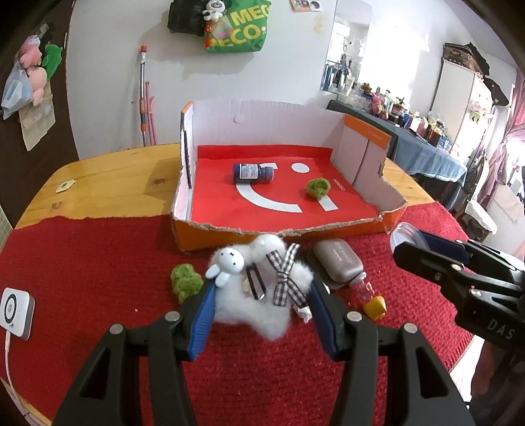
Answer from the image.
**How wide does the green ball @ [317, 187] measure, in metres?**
Somewhere near 0.031 m.

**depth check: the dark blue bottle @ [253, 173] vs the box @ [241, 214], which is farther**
My answer is the dark blue bottle.

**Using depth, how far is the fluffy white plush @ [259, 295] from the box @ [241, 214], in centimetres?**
It's about 14.2 cm.

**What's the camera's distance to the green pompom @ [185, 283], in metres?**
Somewhere near 0.140 m.

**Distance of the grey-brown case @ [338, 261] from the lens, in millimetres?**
The camera is 173 mm from the grey-brown case @ [338, 261].

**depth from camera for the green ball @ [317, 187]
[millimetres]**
It's roughly 260 mm from the lens.

